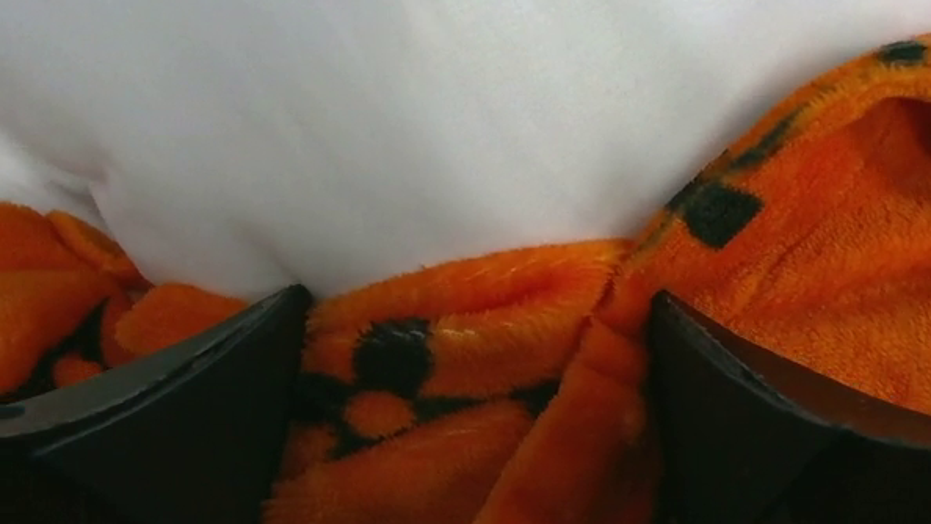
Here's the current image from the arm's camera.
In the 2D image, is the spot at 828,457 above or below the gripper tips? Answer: Below.
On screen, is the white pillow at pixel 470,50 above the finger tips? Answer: Yes.
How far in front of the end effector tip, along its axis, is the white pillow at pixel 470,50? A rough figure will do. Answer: 3 centimetres.
